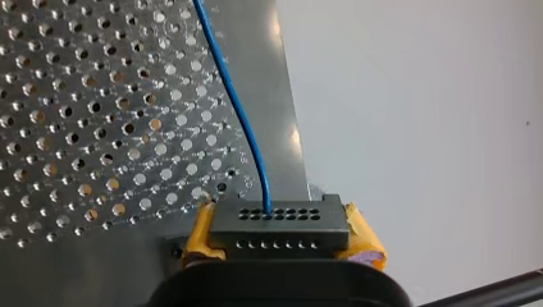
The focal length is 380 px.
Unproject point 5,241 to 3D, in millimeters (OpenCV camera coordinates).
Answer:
(-196, 56, 282)

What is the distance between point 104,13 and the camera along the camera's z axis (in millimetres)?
285

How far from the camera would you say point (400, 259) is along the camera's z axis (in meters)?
0.39

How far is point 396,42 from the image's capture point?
0.37 meters

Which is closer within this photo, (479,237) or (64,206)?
(64,206)

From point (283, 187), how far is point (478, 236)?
0.23 meters

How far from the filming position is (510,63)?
39.7 centimetres

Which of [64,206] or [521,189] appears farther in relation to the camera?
[521,189]

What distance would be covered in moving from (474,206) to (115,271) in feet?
1.15

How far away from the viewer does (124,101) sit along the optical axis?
29.3cm

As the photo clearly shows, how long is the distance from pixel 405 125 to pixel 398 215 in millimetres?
90

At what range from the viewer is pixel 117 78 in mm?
292

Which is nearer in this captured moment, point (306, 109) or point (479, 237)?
point (306, 109)

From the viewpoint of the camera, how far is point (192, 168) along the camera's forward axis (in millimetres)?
306

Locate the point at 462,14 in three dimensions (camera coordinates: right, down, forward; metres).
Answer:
(0.187, -0.147, 0.381)

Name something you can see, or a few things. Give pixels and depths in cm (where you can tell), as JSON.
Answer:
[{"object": "black connector", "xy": [279, 224]}, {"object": "blue cable", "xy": [236, 105]}, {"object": "counter", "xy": [78, 96], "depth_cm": 28.8}]

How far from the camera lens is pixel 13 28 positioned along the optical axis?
0.27 meters

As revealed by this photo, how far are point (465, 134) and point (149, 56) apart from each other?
312 mm
